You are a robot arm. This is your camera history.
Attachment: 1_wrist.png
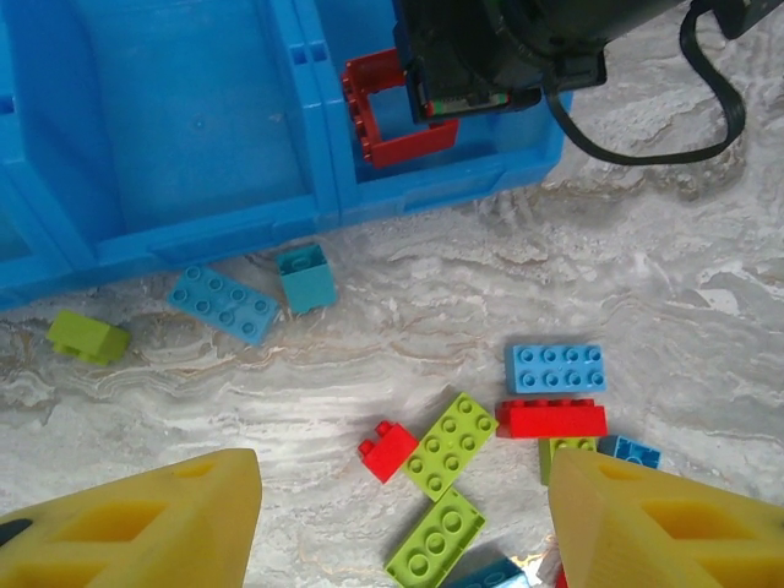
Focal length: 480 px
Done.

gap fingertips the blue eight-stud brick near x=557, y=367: 25.3 cm.
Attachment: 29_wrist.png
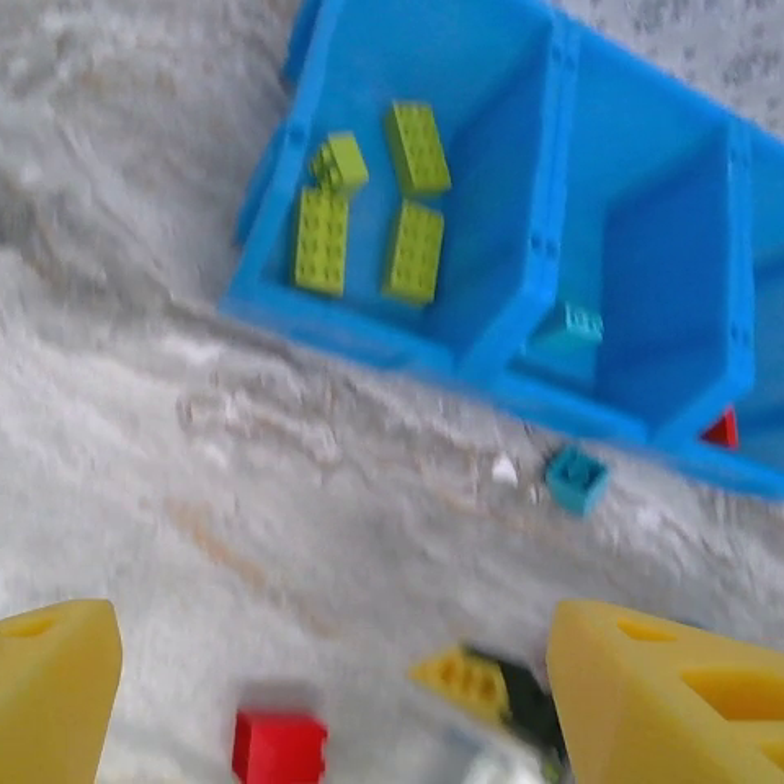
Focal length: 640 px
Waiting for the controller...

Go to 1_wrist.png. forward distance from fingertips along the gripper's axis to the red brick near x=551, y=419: 17.0 cm.
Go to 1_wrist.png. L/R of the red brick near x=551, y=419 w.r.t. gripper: Right.
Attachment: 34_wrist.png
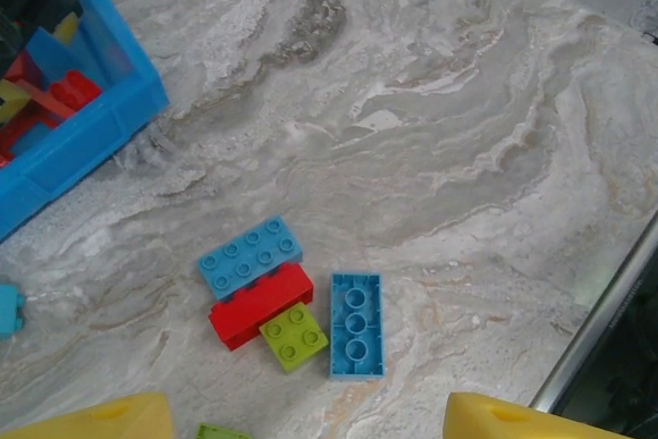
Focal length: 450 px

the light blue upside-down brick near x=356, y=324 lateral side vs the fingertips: Right.
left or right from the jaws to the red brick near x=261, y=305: Left.
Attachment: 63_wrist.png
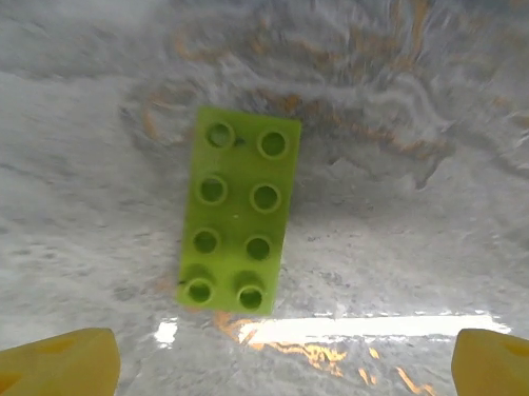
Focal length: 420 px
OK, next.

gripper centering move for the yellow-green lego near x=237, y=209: Left by 1.4 cm, up by 1.4 cm.
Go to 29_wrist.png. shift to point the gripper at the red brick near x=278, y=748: Left by 2.6 cm, down by 22.6 cm.
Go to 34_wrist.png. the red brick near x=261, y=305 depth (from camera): 26.5 cm.
